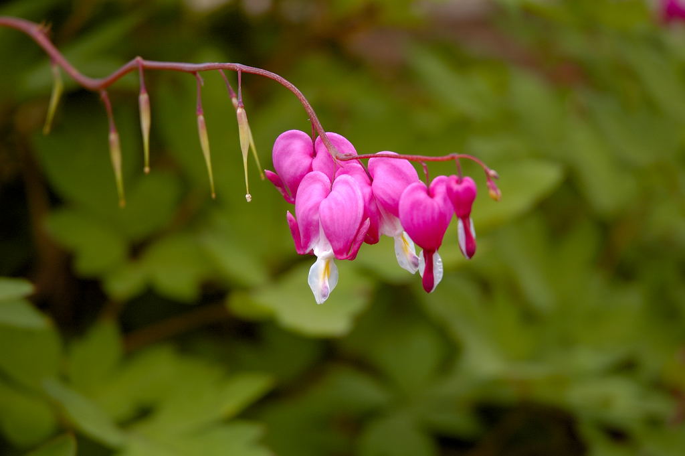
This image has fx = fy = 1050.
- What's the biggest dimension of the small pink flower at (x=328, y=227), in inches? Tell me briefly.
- Physically, the small pink flower at (x=328, y=227) is about 1.2 in in length.
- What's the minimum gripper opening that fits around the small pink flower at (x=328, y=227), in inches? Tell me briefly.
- The small pink flower at (x=328, y=227) is roughly 0.8 in across.
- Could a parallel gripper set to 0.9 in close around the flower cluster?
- no
